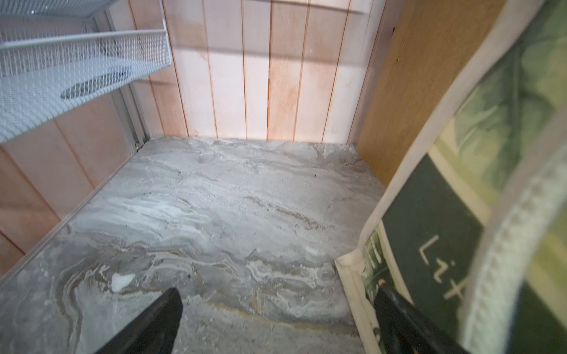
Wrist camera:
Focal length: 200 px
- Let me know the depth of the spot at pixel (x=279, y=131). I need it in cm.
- Estimated at 47.7 centimeters.
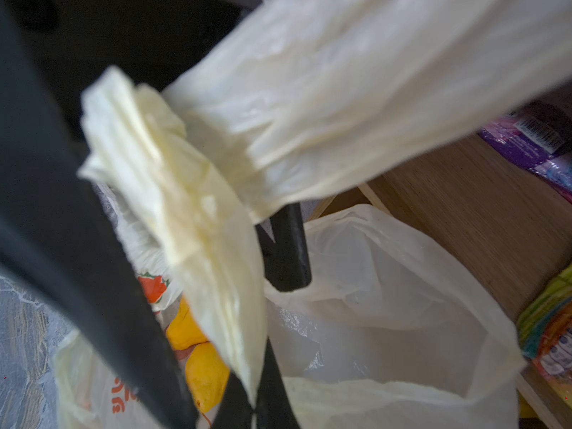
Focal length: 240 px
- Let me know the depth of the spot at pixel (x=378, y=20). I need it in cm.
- Estimated at 4.3 centimeters.
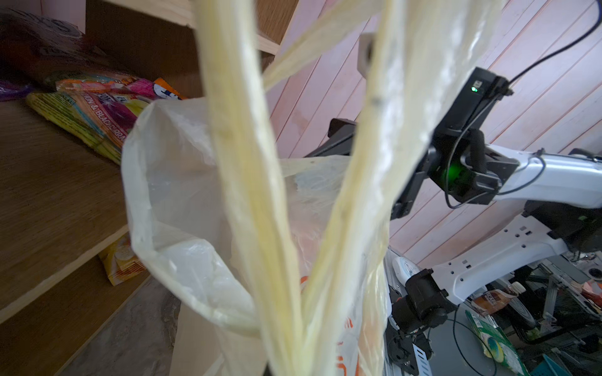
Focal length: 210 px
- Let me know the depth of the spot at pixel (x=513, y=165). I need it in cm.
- Estimated at 25.8 centimeters.
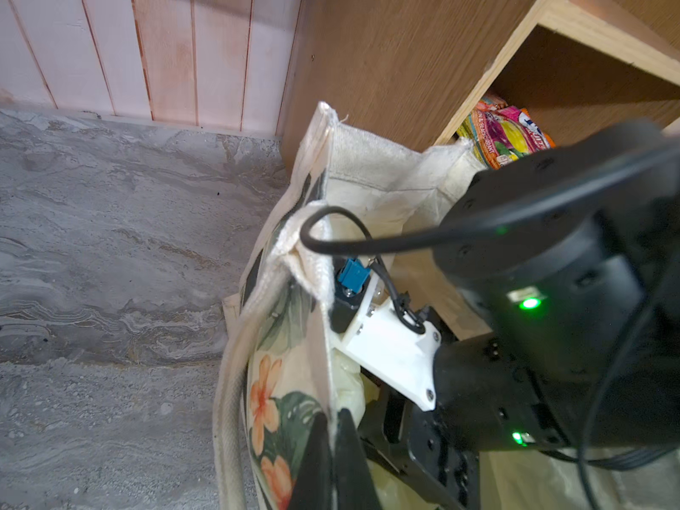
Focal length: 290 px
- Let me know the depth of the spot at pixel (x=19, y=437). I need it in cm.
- Estimated at 22.0 centimeters.
